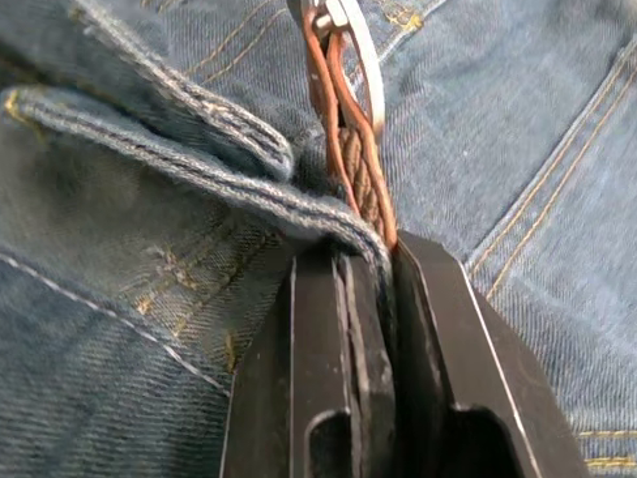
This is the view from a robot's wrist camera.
Q: Does the buckle at x=330, y=8 lie farther from the camera than the spot at x=607, y=350? (yes/no)
A: no
Q: Estimate how far from the lens the spot at x=428, y=171 is. (Unit: centimetres) Leave out the unit.
A: 13.4
Q: The spot at x=118, y=436 or the spot at x=533, y=156, farther from camera?
A: spot at x=533, y=156
Q: How far into the scene is the spot at x=304, y=375, counting from the camera (centimetres)? Leave out the unit.
A: 5.9
Q: Is the spot at x=355, y=22 nearer to the camera than the spot at x=326, y=289, or the other way round?
A: spot at x=326, y=289
